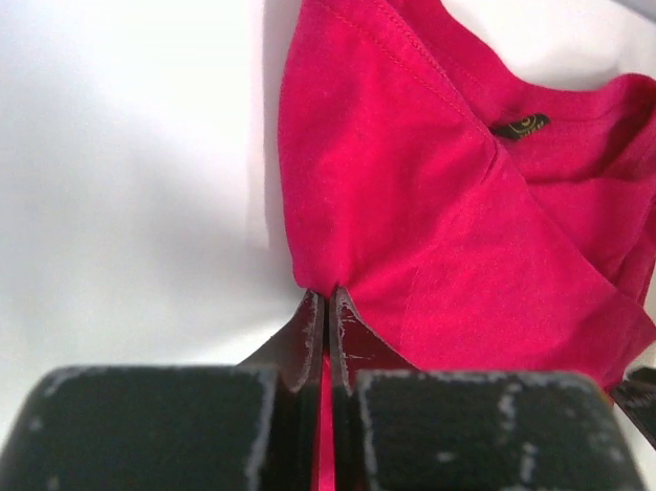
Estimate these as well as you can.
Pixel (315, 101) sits 13.5 cm from the camera.
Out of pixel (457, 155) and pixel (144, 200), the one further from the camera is pixel (457, 155).
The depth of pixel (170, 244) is 12.9 cm.
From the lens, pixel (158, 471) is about 2.8 cm away.
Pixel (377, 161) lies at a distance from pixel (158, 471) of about 13.6 cm.
